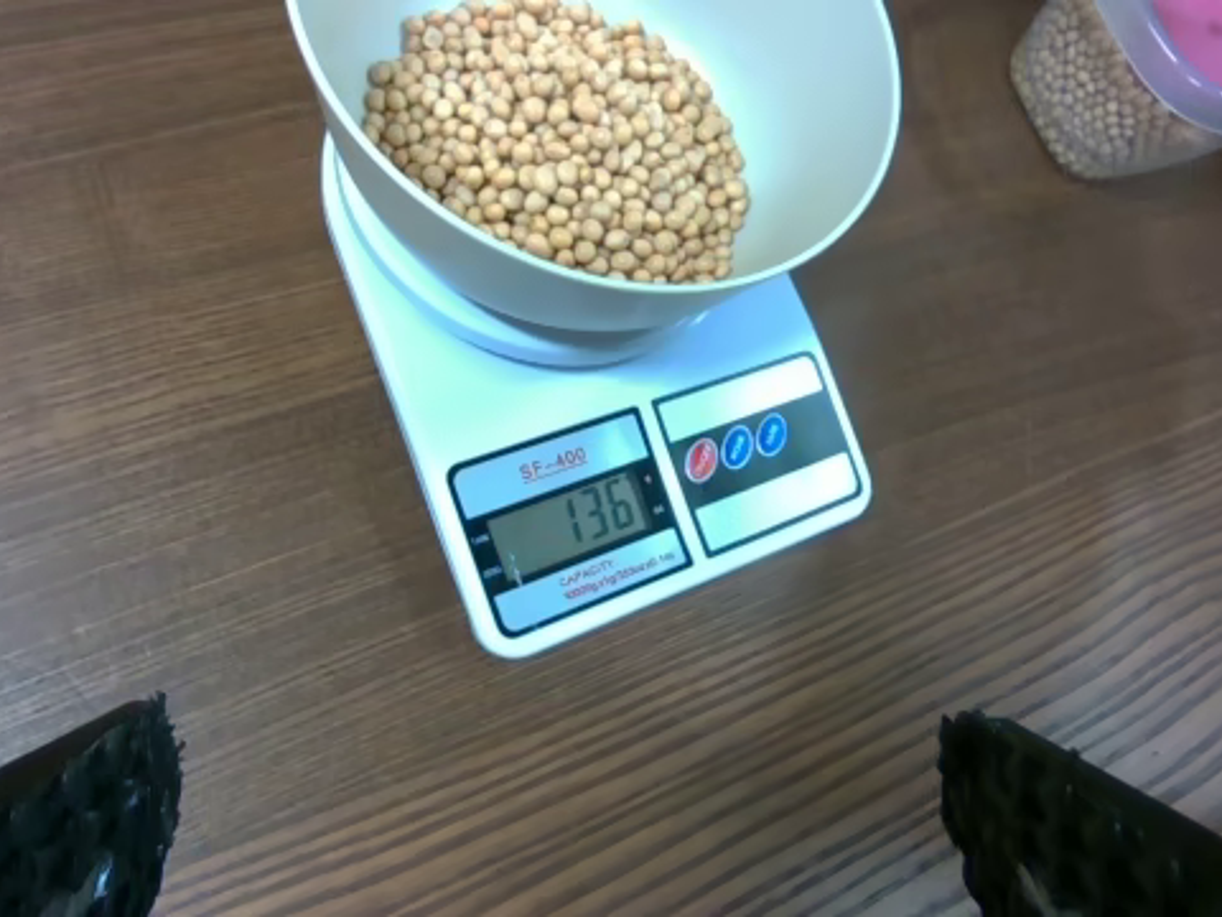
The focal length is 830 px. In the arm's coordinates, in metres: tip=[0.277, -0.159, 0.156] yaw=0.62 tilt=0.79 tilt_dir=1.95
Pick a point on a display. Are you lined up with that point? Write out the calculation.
Display: pixel (591, 513)
Going straight down, the gripper lands at: (445, 733)
Error right in the image: about 0.041 m
Error up in the image: about 0.068 m
Image right, in the arm's axes = (cos(yaw), sin(yaw)) = (cos(0.62), sin(0.62)) = (0.814, 0.581)
Image up, in the arm's axes = (-sin(yaw), cos(yaw)) = (-0.581, 0.814)
Move = error right * image right + error up * image up = 0.041 * (0.814, 0.581) + 0.068 * (-0.581, 0.814) = (-0.006, 0.079) m
New position = tip + move = (0.277, -0.159) + (-0.006, 0.079) = (0.271, -0.080) m
Distance to move = sqrt((-0.006)^2 + 0.079^2) = 0.079 m
Lined up (within 0.02 m)? 0.079 >= 0.02, so no
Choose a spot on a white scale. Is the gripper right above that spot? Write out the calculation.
White scale: pixel (637, 457)
Going straight down, the gripper lands at: (445, 733)
Error right in the image: about 0.056 m
Error up in the image: about 0.087 m
Image right, in the arm's axes = (cos(yaw), sin(yaw)) = (cos(0.62), sin(0.62)) = (0.814, 0.581)
Image up, in the arm's axes = (-sin(yaw), cos(yaw)) = (-0.581, 0.814)
Move = error right * image right + error up * image up = 0.056 * (0.814, 0.581) + 0.087 * (-0.581, 0.814) = (-0.005, 0.103) m
New position = tip + move = (0.277, -0.159) + (-0.005, 0.103) = (0.272, -0.056) m
Distance to move = sqrt((-0.005)^2 + 0.103^2) = 0.103 m
Lined up (within 0.02 m)? 0.103 >= 0.02, so no
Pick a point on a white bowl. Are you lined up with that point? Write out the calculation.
White bowl: pixel (795, 54)
Going straight down, the gripper lands at: (445, 733)
Error right in the image: about 0.093 m
Error up in the image: about 0.208 m
Image right, in the arm's axes = (cos(yaw), sin(yaw)) = (cos(0.62), sin(0.62)) = (0.814, 0.581)
Image up, in the arm's axes = (-sin(yaw), cos(yaw)) = (-0.581, 0.814)
Move = error right * image right + error up * image up = 0.093 * (0.814, 0.581) + 0.208 * (-0.581, 0.814) = (-0.045, 0.223) m
New position = tip + move = (0.277, -0.159) + (-0.045, 0.223) = (0.232, 0.064) m
Distance to move = sqrt((-0.045)^2 + 0.223^2) = 0.227 m
Lined up (within 0.02 m)? 0.227 >= 0.02, so no
